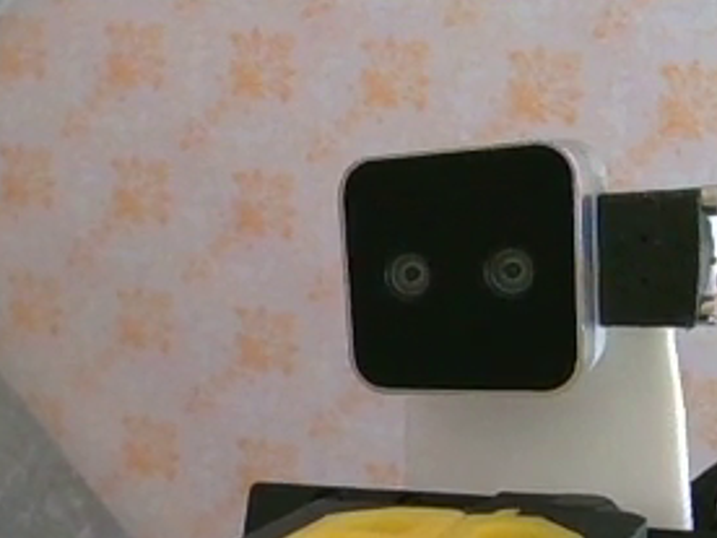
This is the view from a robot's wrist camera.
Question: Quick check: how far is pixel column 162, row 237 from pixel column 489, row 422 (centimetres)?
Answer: 57.7 cm

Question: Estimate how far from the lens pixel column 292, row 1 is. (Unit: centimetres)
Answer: 70.5 cm

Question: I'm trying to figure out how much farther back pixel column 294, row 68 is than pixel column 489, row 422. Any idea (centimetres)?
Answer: 52.2 cm

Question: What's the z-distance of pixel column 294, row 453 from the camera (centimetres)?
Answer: 71.6 cm

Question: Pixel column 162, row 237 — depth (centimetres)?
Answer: 73.5 cm

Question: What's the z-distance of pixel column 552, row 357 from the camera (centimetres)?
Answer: 17.2 cm

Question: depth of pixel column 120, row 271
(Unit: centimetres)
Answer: 74.5 cm

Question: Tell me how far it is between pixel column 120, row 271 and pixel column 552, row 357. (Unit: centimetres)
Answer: 60.9 cm

